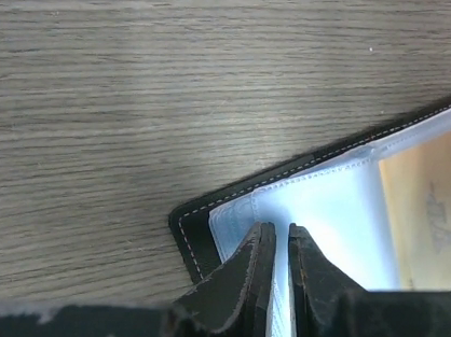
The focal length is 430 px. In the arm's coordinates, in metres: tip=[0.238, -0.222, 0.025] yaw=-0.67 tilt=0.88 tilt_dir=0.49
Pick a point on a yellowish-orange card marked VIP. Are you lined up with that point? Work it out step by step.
Yellowish-orange card marked VIP: pixel (431, 183)
Where the gripper would land if it went straight down: (266, 231)
Error right in the image: about 0.073 m
Error up in the image: about 0.016 m
Image right, in the arm's axes = (cos(yaw), sin(yaw)) = (cos(-0.67), sin(-0.67)) = (0.784, -0.621)
Image up, in the arm's axes = (-sin(yaw), cos(yaw)) = (0.621, 0.784)
Move = error right * image right + error up * image up = 0.073 * (0.784, -0.621) + 0.016 * (0.621, 0.784) = (0.067, -0.033) m
Goal = tip + move = (0.238, -0.222) + (0.067, -0.033) = (0.305, -0.255) m
Length of the move = sqrt(0.067^2 + (-0.033)^2) = 0.075 m
Lined up (within 0.02 m)? 0.075 >= 0.02, so no
